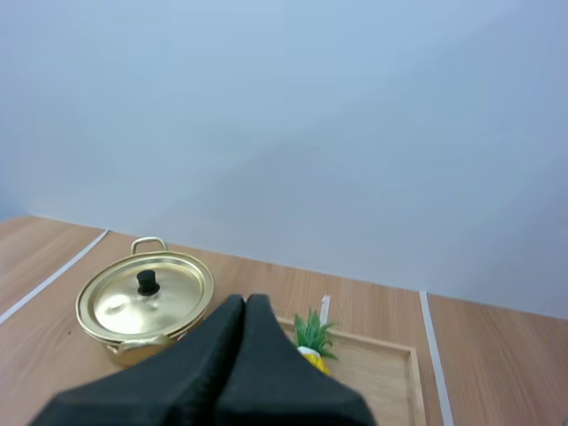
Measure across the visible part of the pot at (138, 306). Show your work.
Actual span ≈ 17.1 cm
Edge pixels: (100, 342), (193, 256)
Apparent span = √((193 - 100)² + (342 - 256)²) = 127 px
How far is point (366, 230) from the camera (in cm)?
57.1
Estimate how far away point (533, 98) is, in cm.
42.8
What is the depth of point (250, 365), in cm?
7.0
